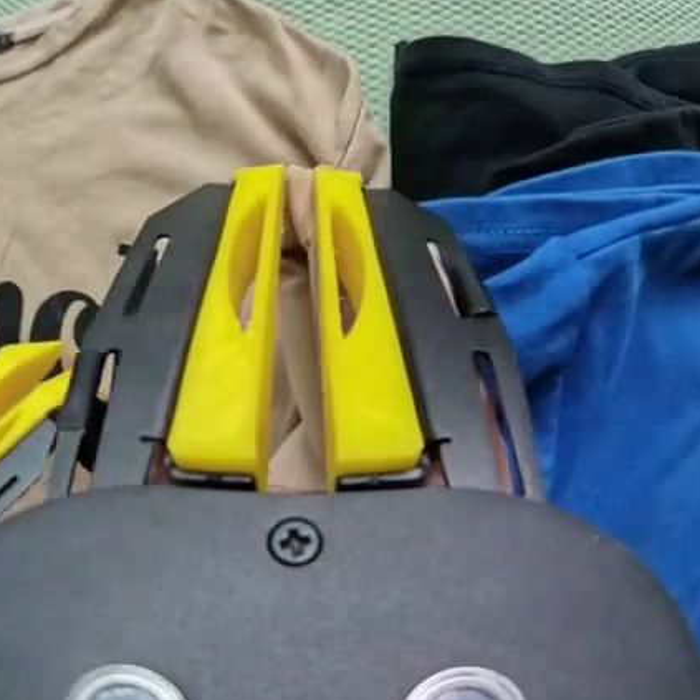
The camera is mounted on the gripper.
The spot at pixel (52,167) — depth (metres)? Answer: Roughly 0.257 metres.
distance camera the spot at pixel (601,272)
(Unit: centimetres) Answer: About 14.0 centimetres.
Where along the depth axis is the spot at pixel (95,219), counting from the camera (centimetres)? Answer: About 26.2 centimetres from the camera.
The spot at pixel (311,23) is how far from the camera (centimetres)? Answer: Looks like 25.1 centimetres.
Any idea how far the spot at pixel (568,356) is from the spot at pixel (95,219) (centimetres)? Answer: That's roughly 27.4 centimetres.
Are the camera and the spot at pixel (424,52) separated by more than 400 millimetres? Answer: No.
